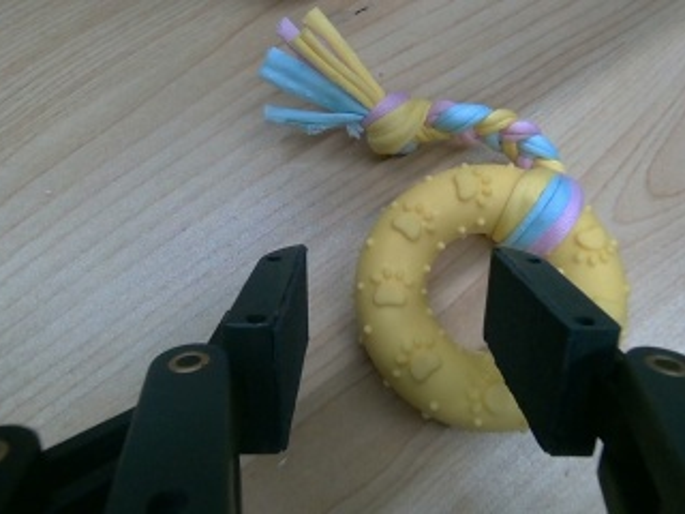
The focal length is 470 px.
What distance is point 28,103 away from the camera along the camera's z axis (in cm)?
15.1

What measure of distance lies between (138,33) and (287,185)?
0.077m

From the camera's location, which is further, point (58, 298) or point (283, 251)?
point (58, 298)

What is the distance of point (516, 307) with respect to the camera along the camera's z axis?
0.084 meters

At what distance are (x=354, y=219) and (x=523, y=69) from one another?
0.079 meters

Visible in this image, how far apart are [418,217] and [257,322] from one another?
0.185 feet

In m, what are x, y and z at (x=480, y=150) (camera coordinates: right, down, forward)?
(0.044, -0.034, 0.147)

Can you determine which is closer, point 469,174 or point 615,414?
point 615,414

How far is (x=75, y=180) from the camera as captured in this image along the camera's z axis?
0.470 feet

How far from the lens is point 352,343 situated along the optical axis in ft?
0.427

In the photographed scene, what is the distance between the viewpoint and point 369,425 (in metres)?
0.124

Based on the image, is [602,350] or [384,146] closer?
[602,350]

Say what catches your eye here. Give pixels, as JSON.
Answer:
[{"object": "yellow rubber ring toy", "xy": [414, 322]}]

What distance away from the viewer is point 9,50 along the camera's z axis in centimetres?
15.6

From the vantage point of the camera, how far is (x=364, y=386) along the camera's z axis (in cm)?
12.7

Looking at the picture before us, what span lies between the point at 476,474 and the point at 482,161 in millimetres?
91

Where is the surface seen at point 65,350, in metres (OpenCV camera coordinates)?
(-0.077, 0.026, 0.130)

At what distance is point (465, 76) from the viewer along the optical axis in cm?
15.4
